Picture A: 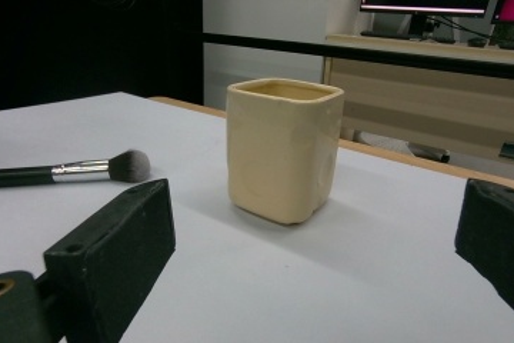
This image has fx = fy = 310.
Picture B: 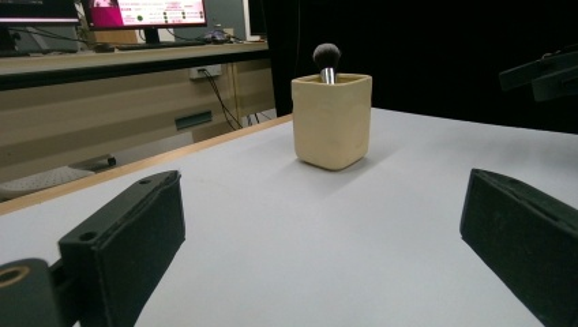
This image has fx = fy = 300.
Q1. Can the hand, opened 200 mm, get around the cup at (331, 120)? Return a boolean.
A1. True

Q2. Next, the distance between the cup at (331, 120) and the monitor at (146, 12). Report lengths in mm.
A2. 1646 mm

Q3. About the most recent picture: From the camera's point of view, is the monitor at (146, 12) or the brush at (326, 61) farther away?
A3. The monitor

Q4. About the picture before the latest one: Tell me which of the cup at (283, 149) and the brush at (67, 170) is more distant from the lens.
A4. The brush

